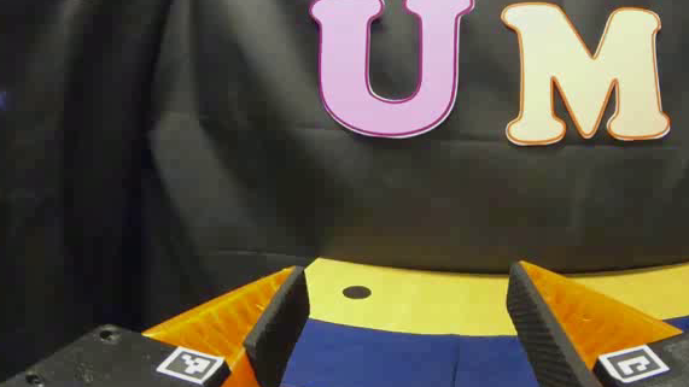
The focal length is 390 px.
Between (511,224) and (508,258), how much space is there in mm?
65

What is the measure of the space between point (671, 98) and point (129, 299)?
3.441 feet

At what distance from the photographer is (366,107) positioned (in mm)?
501

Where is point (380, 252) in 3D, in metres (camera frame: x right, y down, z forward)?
(0.052, 0.104, 0.584)

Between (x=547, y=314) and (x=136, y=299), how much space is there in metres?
0.85

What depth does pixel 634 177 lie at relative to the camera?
0.42 metres

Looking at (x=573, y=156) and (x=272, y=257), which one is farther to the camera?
(x=272, y=257)

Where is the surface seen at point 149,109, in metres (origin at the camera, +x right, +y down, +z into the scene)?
(-0.363, -0.150, 0.630)

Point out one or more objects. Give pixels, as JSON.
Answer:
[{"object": "jeans", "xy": [412, 373]}, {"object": "bench", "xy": [424, 295]}]

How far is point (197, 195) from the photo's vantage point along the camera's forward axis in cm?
64.4

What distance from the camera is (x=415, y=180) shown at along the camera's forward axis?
20.48 inches

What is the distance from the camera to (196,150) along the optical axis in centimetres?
62.2

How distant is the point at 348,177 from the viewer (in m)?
0.55

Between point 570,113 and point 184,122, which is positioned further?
point 184,122

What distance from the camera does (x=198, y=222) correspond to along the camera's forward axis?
0.66 meters

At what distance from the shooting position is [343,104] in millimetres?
510

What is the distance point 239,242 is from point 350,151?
0.917ft
